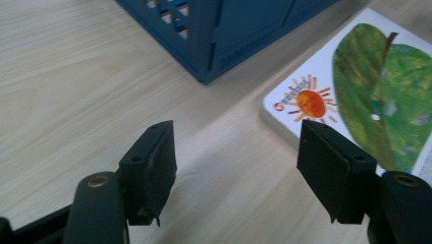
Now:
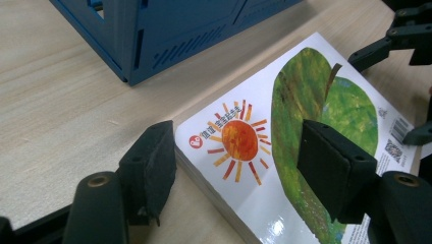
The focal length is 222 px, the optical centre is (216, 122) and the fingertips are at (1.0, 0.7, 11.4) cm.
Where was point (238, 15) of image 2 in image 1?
[286, 19]
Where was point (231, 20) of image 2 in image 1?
[279, 24]
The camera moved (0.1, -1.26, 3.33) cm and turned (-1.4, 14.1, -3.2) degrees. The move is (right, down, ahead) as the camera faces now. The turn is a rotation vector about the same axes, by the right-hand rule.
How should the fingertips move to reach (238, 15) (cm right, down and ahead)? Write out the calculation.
Match in image 1: (286, 19)
Lens distortion: small
With the camera's turn undone = (286, 19) rotated by (1.4, -14.1, 3.2) degrees = (235, 20)
Parallax in y = 20 - 15 = 5 px, too small to triangulate
Estimated depth ≈ 15.3 cm
Right of the camera = (x - centre x) * depth / focal length = (238 - 216) * 15.3 / 222 = 1.5 cm
Down from the camera = (y - centre y) * depth / focal length = (15 - 122) * 15.3 / 222 = -7.4 cm
Offset = (right, down, depth) - fingertips = (1.5, -7.4, 15.3) - (1.0, 0.7, 11.4) = (0.5, -8.1, 3.9) cm
Would the fingertips close on that exact spot? no
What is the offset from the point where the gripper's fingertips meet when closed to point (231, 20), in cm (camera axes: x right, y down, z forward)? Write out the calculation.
Match in image 1: (279, 24)
Lens distortion: small
With the camera's turn undone = (279, 24) rotated by (1.4, -14.1, 3.2) degrees = (228, 24)
Parallax in y = 24 - 20 = 4 px, too small to triangulate
Estimated depth ≈ 15.2 cm
Right of the camera = (x - centre x) * depth / focal length = (231 - 216) * 15.2 / 222 = 1.0 cm
Down from the camera = (y - centre y) * depth / focal length = (20 - 122) * 15.2 / 222 = -7.0 cm
Offset = (right, down, depth) - fingertips = (1.0, -7.0, 15.2) - (1.0, 0.7, 11.4) = (0.0, -7.7, 3.8) cm
Would the fingertips close on that exact spot? no
